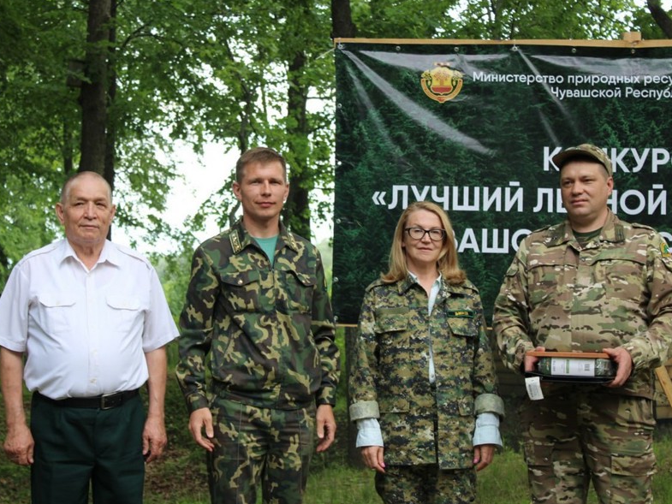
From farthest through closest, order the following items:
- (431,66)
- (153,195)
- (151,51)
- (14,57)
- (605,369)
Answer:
(153,195)
(151,51)
(14,57)
(431,66)
(605,369)

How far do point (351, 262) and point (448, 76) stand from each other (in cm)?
124

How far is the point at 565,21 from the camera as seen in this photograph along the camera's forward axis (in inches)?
462

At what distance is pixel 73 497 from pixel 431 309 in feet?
5.51

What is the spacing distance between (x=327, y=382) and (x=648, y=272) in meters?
1.42

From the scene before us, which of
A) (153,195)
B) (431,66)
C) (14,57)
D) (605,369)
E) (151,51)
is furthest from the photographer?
(153,195)

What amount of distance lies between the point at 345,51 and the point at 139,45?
24.8ft

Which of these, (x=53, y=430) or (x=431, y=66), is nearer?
(x=53, y=430)

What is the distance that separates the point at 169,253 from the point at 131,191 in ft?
6.62

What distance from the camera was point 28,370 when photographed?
12.2ft

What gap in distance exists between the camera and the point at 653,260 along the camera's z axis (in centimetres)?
377

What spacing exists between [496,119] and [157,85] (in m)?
7.75

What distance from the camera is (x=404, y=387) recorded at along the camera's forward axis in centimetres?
384

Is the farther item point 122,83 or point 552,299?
point 122,83

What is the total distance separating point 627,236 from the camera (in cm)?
383

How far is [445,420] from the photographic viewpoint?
3777 millimetres

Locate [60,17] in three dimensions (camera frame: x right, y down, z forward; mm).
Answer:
(-3721, -3166, 12235)

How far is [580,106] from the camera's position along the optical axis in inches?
211

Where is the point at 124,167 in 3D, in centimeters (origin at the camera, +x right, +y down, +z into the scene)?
(-512, -205, 2196)

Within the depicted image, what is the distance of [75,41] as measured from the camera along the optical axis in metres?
11.4

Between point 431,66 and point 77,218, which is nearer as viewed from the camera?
point 77,218

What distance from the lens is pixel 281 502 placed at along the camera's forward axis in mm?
3740

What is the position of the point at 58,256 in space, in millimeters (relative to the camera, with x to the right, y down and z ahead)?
(-1162, 18, 3795)
